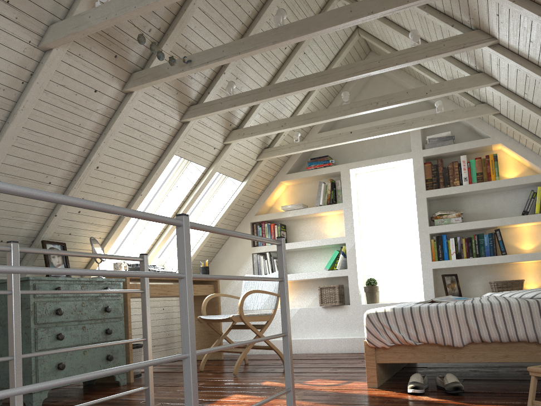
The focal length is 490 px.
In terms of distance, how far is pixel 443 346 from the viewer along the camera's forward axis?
2589 mm

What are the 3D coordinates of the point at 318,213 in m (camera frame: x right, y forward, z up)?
(0.48, 4.97, -0.10)

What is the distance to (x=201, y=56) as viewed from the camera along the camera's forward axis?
9.57 ft

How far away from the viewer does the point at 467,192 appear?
4.43 meters

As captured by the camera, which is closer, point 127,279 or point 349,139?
point 127,279

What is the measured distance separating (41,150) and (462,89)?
273cm

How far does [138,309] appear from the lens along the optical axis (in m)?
4.49

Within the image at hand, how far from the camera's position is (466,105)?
4360 millimetres

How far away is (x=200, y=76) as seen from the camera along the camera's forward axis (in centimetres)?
356

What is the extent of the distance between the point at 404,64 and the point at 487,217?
208 centimetres

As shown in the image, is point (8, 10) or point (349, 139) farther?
point (349, 139)

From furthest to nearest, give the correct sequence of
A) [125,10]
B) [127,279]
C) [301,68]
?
1. [301,68]
2. [127,279]
3. [125,10]

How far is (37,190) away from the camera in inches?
43.4

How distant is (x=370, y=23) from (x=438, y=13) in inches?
49.1

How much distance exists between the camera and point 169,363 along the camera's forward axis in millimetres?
4643

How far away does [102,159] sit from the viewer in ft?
11.1

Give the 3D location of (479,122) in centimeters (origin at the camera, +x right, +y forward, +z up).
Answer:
(184, 445, 70)

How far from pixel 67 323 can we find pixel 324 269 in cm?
272

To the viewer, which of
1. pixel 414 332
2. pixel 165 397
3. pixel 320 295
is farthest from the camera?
pixel 320 295

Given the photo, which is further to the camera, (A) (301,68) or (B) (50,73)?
(A) (301,68)

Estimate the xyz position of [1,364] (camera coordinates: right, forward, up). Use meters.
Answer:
(-1.63, 2.89, -0.97)

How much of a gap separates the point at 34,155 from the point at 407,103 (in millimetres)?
2487

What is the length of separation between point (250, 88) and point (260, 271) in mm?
1963
